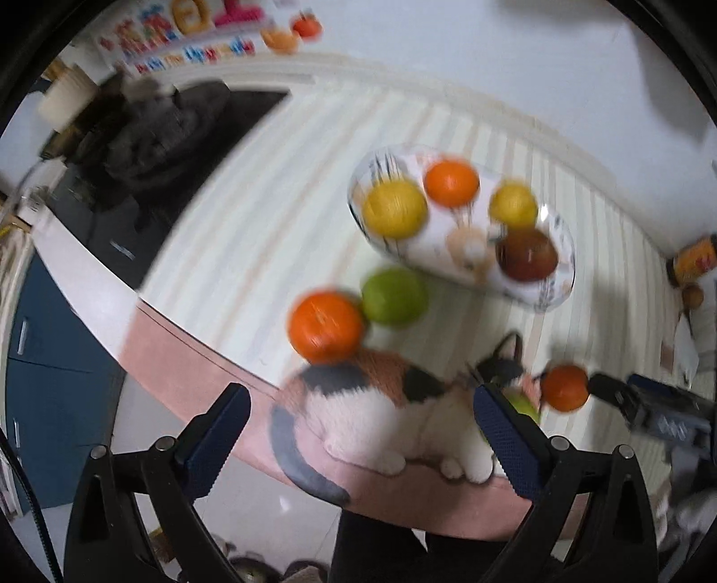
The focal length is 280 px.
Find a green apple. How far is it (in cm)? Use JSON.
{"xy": [393, 296], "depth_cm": 21.8}
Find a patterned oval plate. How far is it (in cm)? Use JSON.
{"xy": [556, 287], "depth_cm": 25.6}
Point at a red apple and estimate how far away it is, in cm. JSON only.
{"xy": [529, 254], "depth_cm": 22.1}
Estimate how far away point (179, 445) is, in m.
0.062
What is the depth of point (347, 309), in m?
0.220
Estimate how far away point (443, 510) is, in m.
0.213
